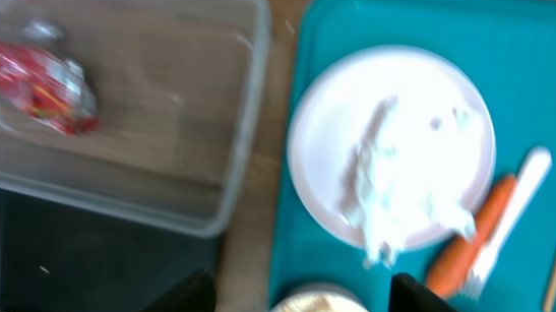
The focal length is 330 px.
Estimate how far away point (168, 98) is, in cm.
33.2
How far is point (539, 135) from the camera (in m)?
0.312
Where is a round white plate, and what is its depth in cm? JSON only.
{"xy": [384, 71], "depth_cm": 30.4}
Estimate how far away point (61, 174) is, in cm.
35.1
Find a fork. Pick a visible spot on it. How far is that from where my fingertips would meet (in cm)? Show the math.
Where the fingertips would meet: at (299, 285), depth ~ 9.5 cm
Fork: at (538, 163), depth ~ 30.5 cm
Forward = object depth - fingertip depth = 30.5 - 9.5 = 21.0 cm
Right of the fingertips ~ 22.0 cm
Down from the fingertips ~ -3.9 cm
Total distance = sqrt(forward**2 + right**2 + down**2) = sqrt(21.0**2 + 22.0**2 + (-3.9)**2) = 30.7 cm
